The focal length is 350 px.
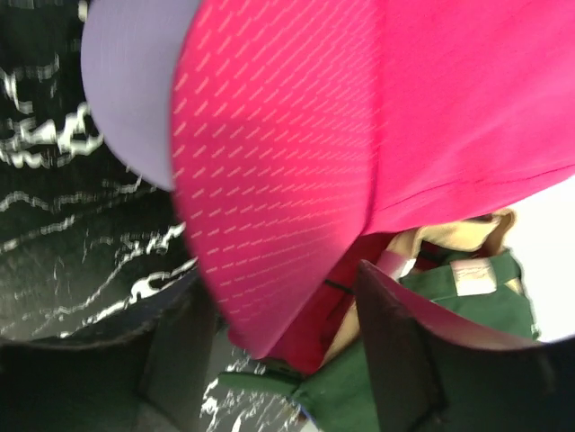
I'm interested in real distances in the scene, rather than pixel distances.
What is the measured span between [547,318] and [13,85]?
0.778m

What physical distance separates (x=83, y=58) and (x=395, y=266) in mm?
212

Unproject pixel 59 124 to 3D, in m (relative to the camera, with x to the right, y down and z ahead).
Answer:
(-0.134, -0.055, 0.201)

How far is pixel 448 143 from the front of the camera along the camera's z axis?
11.2 cm

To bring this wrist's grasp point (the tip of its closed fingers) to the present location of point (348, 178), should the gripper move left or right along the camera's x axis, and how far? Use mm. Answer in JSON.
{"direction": "right", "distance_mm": 19}

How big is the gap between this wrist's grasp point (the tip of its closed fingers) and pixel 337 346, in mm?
78

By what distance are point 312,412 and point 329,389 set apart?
0.090 feet

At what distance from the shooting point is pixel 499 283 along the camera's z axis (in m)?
0.198

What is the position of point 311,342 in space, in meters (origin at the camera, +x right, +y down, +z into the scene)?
(0.013, 0.080, 0.230)

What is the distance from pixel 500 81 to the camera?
104 millimetres

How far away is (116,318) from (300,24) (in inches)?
3.18

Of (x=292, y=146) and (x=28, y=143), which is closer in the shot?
(x=292, y=146)

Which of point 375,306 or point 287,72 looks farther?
point 375,306

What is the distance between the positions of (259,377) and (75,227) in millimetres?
165

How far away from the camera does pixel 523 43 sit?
100 millimetres

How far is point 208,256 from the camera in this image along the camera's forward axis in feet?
0.274

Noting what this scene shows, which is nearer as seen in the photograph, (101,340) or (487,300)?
(101,340)

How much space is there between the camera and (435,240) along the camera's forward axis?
204 mm

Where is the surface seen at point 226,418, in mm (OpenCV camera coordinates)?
(-77, 237, 416)

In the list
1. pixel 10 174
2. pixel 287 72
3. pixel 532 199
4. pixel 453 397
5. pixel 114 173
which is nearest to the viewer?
pixel 453 397

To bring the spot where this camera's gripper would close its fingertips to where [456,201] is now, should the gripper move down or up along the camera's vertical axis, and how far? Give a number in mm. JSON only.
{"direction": "up", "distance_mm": 27}

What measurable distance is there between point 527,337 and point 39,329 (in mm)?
303

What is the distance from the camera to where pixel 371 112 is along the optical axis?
4.10 inches

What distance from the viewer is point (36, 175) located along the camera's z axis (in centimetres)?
19.8

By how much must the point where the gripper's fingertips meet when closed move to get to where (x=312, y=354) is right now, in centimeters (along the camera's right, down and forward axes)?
(1.5, 6.7, 7.6)

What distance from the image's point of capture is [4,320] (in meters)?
0.204

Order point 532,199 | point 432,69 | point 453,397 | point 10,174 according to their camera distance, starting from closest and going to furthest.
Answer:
1. point 453,397
2. point 432,69
3. point 10,174
4. point 532,199
